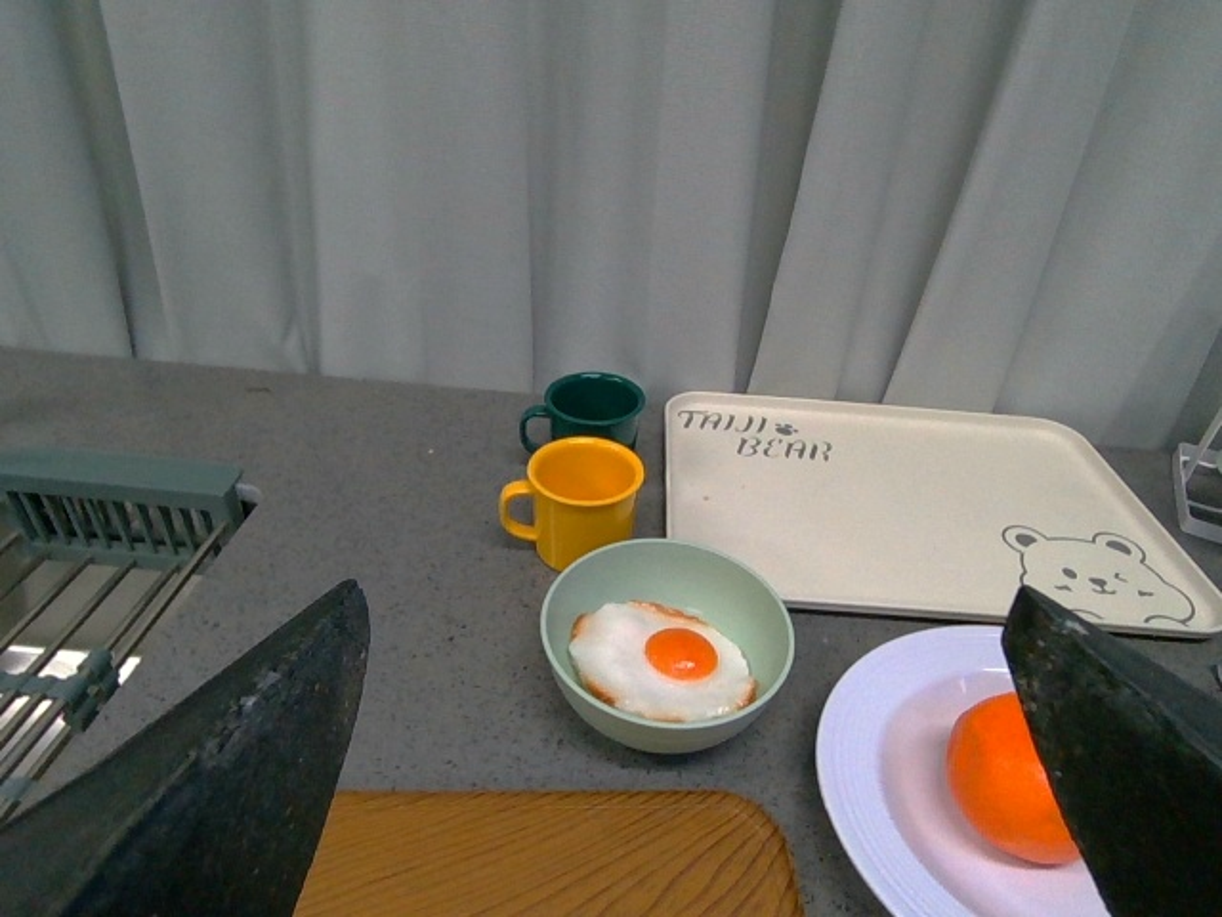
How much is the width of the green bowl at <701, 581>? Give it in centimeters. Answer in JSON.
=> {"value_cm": 13.3}
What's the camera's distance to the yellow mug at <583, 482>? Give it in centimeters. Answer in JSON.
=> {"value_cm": 54.1}
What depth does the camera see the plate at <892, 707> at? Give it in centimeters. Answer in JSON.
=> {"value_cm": 41.1}
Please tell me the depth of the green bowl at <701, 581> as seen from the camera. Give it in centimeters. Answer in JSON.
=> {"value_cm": 46.3}
